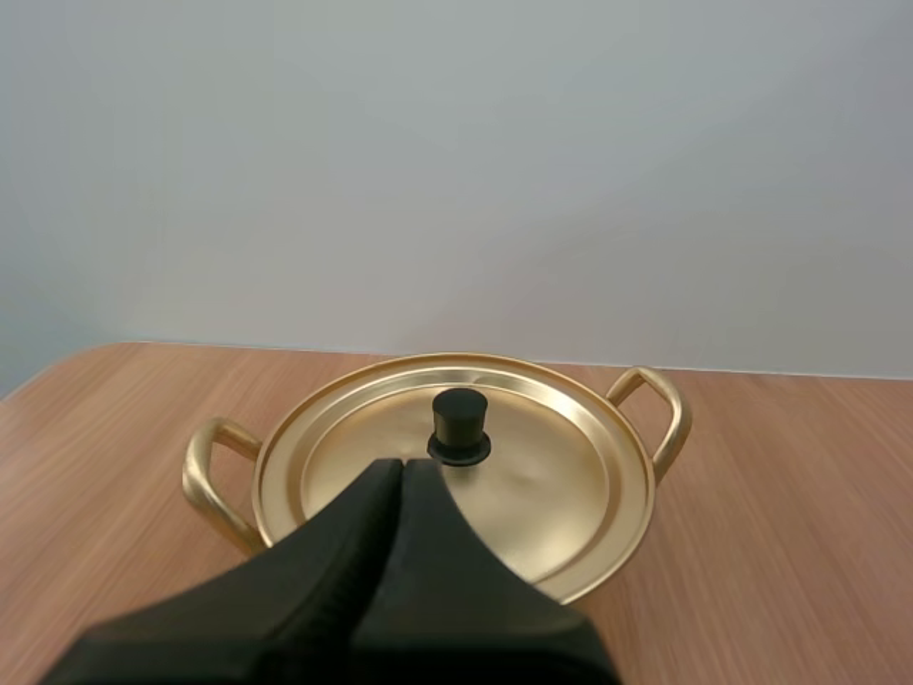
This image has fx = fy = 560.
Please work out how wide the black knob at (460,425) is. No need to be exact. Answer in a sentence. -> That'd be about 2 centimetres.
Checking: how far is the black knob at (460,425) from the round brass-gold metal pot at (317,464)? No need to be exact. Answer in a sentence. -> It comes to 7 centimetres.
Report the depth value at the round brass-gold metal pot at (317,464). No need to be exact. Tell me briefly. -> About 24 centimetres.
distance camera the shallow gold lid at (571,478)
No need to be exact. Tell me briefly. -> Depth: 23 centimetres.
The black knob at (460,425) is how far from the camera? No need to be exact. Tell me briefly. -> Approximately 22 centimetres.
